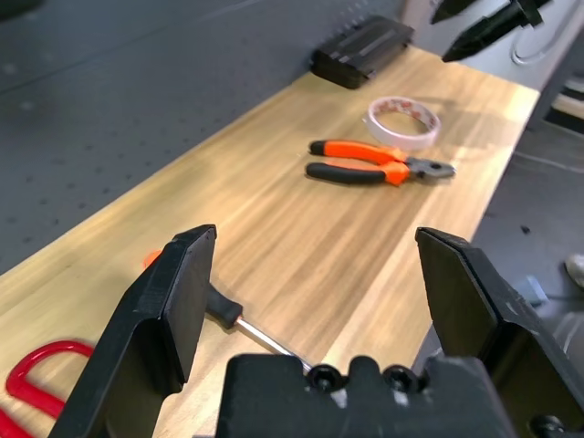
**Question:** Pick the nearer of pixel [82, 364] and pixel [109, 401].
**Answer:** pixel [109, 401]

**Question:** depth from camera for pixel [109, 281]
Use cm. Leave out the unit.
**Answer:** 28.1

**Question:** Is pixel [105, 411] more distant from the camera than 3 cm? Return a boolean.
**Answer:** True

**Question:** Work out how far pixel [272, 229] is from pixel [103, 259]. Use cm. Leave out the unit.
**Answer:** 14.3

